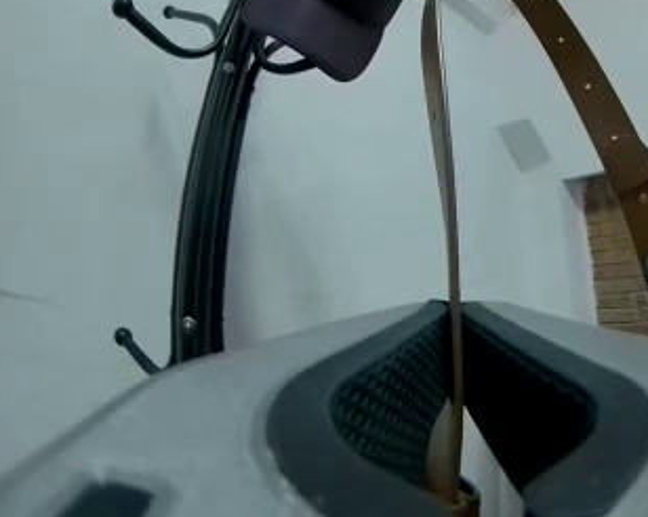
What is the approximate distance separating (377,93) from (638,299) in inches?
48.60

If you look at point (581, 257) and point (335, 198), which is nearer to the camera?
point (335, 198)

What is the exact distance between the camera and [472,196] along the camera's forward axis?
0.940m

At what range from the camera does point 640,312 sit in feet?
2.811

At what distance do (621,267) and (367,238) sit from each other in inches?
41.24

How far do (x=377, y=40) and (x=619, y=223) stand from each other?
125.6 cm

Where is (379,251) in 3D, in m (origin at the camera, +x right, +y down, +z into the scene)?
(0.132, -0.015, 0.786)

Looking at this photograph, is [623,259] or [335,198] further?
[623,259]

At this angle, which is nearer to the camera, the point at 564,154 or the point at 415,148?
the point at 415,148

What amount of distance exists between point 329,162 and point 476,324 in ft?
2.202

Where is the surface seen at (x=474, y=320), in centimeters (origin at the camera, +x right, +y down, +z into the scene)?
(4.5, 2.2, 9.6)

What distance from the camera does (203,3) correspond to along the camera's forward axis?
1.850 ft

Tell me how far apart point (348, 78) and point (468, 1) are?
3.804 feet

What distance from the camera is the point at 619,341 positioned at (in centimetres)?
6.2

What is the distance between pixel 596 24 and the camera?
28.86 inches

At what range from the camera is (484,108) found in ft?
3.272

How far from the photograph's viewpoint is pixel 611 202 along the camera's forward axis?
0.925 meters

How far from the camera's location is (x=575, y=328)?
74 mm

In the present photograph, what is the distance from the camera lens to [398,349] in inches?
3.43

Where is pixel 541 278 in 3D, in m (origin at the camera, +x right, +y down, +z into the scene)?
(0.801, 0.127, 1.054)

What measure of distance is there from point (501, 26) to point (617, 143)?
1463mm
